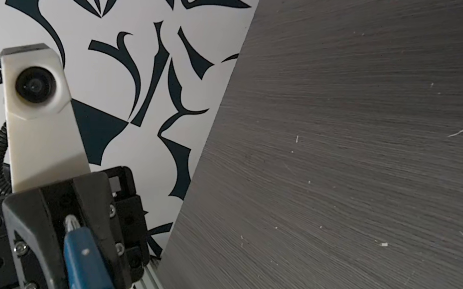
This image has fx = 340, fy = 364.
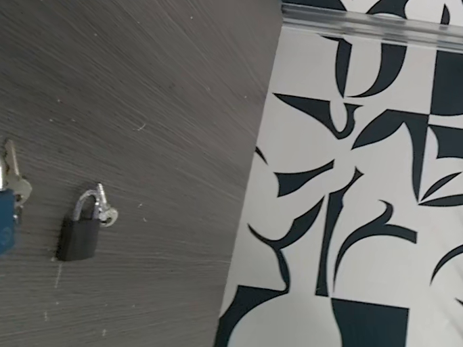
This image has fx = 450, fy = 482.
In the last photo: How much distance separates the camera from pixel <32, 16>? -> It's 35.3 cm away.
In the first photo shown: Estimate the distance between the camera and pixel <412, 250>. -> 36.1 cm or so.
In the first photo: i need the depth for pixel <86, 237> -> Maybe 11.7 cm.
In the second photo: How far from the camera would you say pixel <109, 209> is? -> Looks like 45.6 cm.
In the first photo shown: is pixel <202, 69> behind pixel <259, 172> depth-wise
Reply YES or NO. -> YES
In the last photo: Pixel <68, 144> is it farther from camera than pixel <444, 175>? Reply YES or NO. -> NO
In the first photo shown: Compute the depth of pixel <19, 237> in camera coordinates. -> I'd say 15.0 cm.
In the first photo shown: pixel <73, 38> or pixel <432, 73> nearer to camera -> Looks like pixel <432, 73>.
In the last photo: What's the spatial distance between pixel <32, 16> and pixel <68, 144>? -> Straight line: 9.2 cm.
